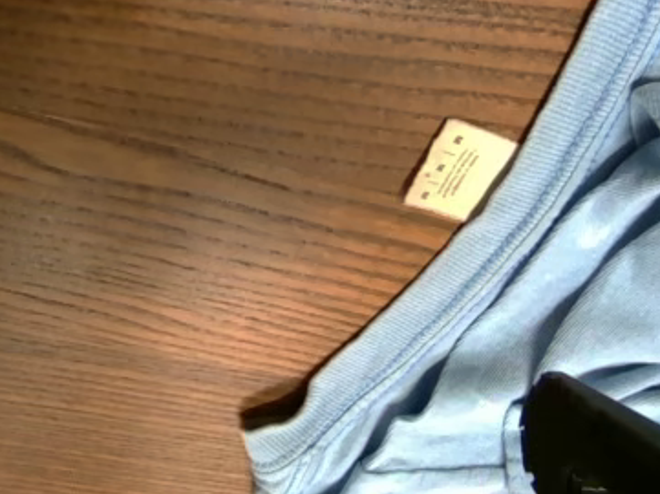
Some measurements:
From the hand's current position, the white label at pixel [470, 152] is to the right.
From the hand's current position, the blue fabric at pixel [633, 275] is to the right.
Looking down the gripper's axis, the fingertips are behind the white label at pixel [470, 152] by 3 inches.
